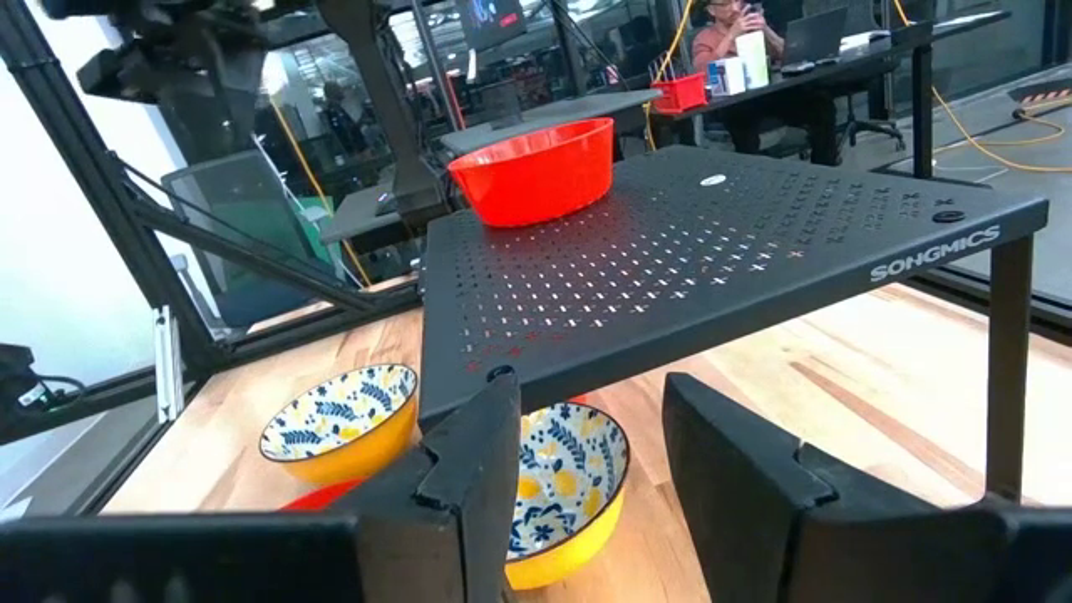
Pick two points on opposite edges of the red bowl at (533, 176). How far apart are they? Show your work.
Physical size ~ 10.2 cm
Edges: (466, 197), (611, 155)
Size in the image = sqrt((611 - 466)**2 + (197 - 155)**2) = 151 px
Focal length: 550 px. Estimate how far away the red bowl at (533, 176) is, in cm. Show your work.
Distance from the camera = focal length * physical size / size in the image = 550 * 10.2 / 151 = 37.2 cm
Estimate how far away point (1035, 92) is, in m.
3.184
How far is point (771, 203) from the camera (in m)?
0.265
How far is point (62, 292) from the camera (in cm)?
194.3
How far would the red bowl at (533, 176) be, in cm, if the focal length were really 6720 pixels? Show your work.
Distance from the camera = focal length * physical size / size in the image = 6720 * 10.2 / 151 = 453.9 cm
